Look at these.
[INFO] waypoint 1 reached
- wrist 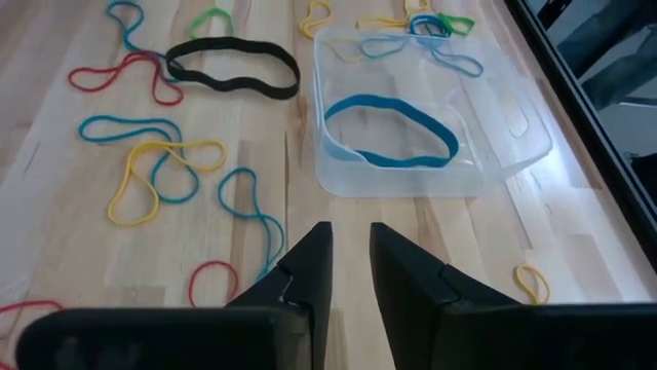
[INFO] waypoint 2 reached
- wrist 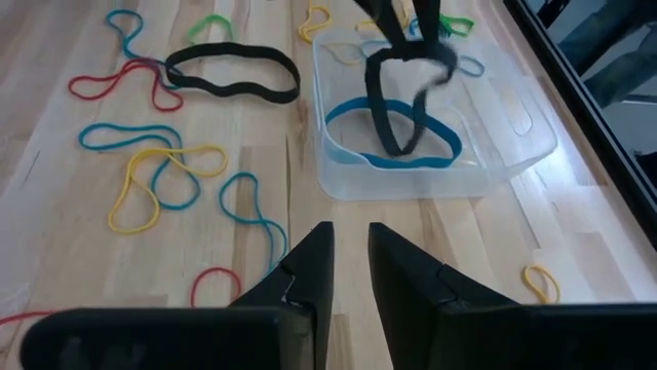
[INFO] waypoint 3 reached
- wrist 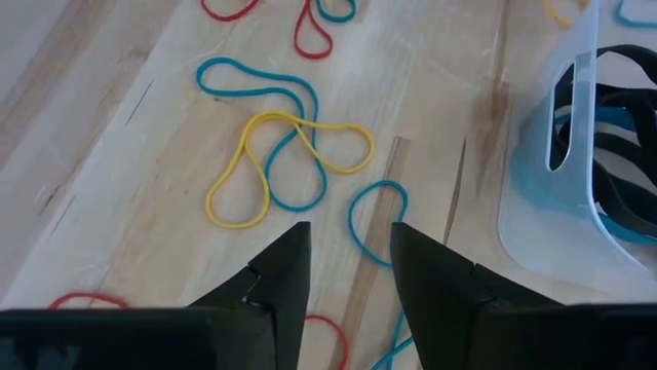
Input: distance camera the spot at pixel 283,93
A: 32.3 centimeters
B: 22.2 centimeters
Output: B
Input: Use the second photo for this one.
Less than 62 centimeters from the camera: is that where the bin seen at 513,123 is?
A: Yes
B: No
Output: A
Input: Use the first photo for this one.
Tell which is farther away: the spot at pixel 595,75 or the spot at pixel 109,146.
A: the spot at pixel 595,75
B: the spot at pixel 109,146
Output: A
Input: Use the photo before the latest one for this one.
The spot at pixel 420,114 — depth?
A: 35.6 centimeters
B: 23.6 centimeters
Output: A
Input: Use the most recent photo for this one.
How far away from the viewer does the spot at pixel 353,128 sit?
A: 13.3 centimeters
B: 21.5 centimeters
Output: B
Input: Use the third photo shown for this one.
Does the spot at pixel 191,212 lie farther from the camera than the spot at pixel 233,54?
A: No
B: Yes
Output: A
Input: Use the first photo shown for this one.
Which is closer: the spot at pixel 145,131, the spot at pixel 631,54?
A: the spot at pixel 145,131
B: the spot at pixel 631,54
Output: A
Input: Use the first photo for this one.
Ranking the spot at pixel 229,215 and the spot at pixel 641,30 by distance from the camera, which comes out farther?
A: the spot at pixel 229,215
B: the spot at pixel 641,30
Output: B
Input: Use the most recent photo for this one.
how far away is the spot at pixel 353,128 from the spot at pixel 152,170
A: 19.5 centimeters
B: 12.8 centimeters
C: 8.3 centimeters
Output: B
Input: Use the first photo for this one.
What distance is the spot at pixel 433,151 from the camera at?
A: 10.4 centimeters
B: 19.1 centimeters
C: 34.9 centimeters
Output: C
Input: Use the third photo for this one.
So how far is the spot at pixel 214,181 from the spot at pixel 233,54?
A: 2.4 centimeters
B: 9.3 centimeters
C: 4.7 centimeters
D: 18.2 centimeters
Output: B
